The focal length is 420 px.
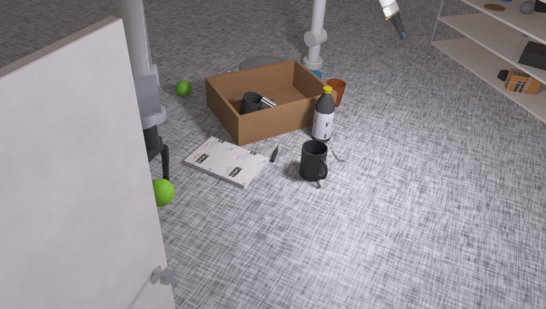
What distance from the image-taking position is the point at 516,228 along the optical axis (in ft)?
4.01

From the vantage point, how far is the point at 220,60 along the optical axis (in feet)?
6.46

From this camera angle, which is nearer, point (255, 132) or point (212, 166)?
point (212, 166)

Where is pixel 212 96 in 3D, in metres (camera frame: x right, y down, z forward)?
(-0.225, -0.215, 1.571)

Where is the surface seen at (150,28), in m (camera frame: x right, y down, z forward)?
(-0.649, -0.666, 2.224)

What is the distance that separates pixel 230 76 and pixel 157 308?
1107mm

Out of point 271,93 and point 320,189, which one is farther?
point 271,93

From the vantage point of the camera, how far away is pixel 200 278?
3.423 ft

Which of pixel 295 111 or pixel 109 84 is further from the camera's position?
pixel 295 111

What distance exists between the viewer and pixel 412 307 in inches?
39.62

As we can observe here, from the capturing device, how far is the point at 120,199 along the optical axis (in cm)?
49.3

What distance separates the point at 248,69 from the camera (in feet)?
5.43

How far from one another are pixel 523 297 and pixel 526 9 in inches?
52.22

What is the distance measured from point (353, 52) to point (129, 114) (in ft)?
5.89

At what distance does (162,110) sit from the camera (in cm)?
155.9

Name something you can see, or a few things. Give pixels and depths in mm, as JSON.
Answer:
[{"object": "bottle", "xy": [324, 116], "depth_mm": 1432}, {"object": "mug", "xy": [313, 163], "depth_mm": 1292}, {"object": "book", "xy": [227, 161], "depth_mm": 1378}]

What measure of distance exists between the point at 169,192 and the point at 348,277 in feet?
1.67

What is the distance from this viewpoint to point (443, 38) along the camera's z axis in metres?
2.30
